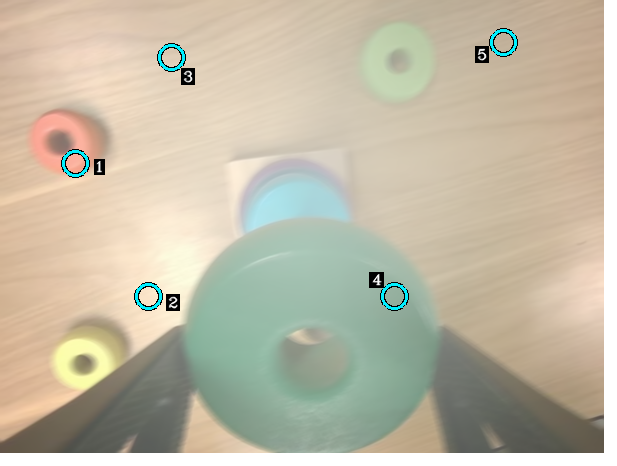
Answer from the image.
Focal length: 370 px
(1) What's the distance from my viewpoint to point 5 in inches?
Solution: roughly 10.8 inches
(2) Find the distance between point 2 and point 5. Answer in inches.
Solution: roughly 13.2 inches
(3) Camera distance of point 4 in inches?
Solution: roughly 2.8 inches
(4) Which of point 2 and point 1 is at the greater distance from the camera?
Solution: point 2
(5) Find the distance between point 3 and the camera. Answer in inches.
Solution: roughly 10.1 inches
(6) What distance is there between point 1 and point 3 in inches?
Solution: roughly 3.9 inches
